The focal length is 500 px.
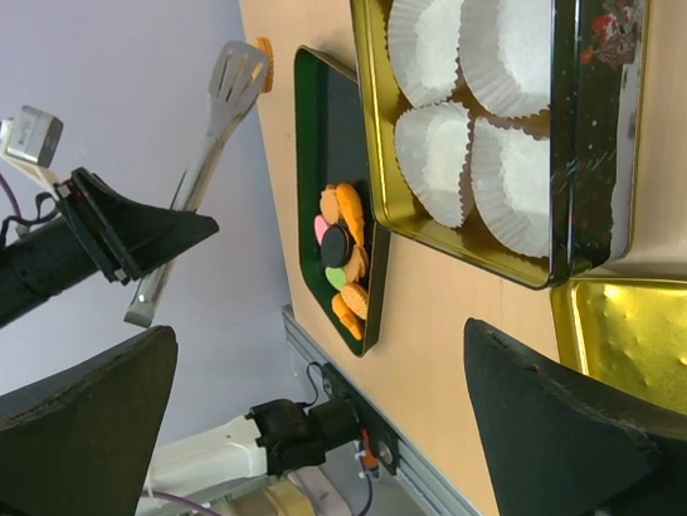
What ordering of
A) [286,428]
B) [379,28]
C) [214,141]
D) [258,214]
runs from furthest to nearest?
[258,214]
[286,428]
[214,141]
[379,28]

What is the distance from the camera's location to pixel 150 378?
126 mm

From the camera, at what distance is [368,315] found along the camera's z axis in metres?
0.516

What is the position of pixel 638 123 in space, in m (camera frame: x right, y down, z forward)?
(0.136, -0.062, 0.231)

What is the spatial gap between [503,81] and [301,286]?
1.784 ft

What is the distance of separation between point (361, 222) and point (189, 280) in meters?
0.433

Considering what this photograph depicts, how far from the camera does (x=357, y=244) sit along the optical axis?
0.512m

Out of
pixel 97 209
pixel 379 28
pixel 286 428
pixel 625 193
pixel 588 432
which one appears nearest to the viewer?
pixel 588 432

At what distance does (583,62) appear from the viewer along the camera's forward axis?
20.6 cm

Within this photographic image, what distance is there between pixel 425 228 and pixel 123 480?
0.913ft

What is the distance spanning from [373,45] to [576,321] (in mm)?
221

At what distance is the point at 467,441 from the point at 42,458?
1.392 ft

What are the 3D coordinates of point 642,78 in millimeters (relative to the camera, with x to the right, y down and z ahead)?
(134, -80, 224)

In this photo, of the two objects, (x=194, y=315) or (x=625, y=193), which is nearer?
(x=625, y=193)

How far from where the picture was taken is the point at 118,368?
0.355ft

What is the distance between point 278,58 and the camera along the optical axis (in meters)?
0.612

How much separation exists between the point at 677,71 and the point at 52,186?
414 mm

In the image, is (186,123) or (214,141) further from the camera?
(186,123)

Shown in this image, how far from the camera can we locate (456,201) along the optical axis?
354 millimetres

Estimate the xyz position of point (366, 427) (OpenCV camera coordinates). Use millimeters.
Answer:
(31, 224, 653)

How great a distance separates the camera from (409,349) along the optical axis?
50.3 centimetres

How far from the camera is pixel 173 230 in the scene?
42.4cm

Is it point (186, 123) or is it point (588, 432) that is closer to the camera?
point (588, 432)
